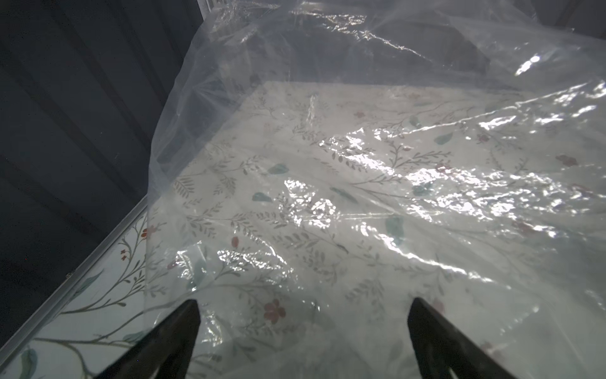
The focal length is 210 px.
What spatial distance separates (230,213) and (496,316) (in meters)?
0.209

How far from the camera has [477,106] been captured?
0.920ft

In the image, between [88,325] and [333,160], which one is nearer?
[88,325]

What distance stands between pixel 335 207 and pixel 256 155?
0.117 m

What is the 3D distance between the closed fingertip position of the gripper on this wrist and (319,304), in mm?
56

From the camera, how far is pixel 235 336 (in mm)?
137

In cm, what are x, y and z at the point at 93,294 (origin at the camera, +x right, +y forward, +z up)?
(-16.1, 16.3, -7.6)

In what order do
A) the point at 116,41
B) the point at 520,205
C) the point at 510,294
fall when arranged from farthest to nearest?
1. the point at 116,41
2. the point at 520,205
3. the point at 510,294

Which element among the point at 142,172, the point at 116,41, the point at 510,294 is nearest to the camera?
the point at 510,294

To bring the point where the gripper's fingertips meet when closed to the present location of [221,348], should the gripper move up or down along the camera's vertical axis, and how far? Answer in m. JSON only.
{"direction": "down", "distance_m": 0.044}

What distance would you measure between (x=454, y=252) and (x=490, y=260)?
0.023 meters

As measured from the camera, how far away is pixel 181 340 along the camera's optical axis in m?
0.082

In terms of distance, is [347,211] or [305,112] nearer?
[347,211]

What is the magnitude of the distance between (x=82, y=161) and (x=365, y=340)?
1.024ft

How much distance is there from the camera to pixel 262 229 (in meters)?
0.187

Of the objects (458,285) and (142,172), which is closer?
(458,285)

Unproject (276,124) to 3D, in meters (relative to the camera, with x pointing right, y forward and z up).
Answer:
(-0.037, 0.295, 0.084)

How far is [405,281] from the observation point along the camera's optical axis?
150 millimetres

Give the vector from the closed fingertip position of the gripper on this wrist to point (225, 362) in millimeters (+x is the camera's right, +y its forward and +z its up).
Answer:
(-47, 34, -48)

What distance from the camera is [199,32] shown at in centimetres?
35.0

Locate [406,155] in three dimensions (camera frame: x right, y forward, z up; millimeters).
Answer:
(115, 233, 34)

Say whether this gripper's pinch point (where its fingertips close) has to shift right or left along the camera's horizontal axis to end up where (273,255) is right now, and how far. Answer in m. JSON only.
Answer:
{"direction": "left", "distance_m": 0.023}

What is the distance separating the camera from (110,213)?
259mm

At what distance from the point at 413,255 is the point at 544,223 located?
11.1 cm

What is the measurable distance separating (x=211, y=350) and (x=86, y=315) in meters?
0.102

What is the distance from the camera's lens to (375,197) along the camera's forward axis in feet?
0.657

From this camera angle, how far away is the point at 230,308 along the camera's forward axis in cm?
14.8
